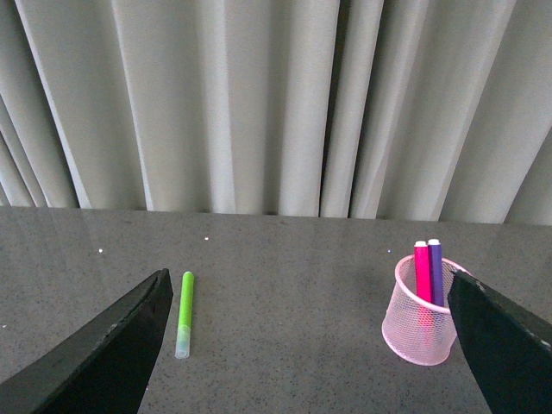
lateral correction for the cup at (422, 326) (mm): 148 right
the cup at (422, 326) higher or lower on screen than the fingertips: lower
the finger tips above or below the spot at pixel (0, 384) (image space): above
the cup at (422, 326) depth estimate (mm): 367
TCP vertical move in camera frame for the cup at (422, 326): down
